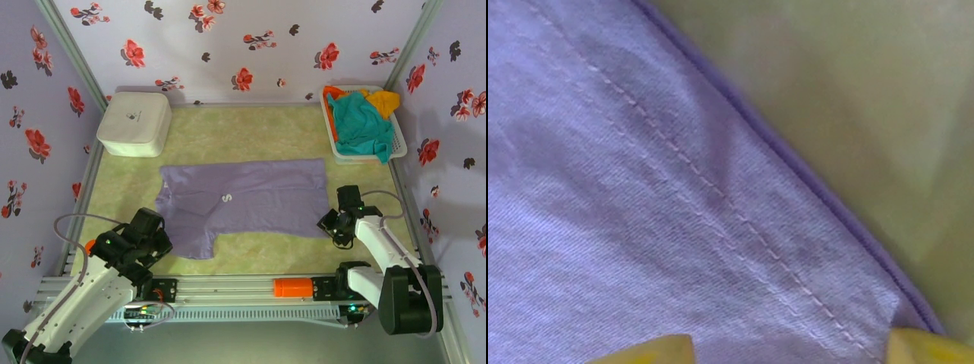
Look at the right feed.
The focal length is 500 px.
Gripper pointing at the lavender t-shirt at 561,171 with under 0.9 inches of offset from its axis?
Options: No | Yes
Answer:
No
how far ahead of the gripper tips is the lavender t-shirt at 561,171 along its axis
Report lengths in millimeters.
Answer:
22 millimeters
